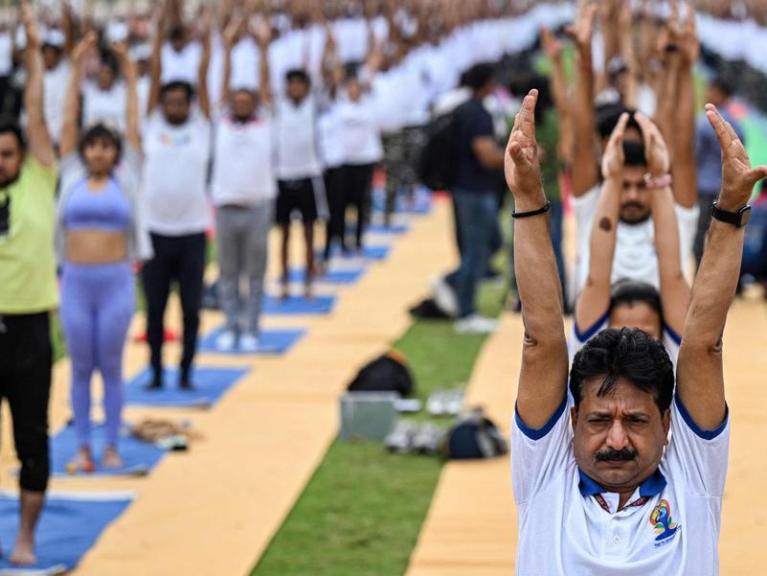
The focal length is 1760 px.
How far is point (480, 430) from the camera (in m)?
9.906
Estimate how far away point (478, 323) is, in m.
13.883
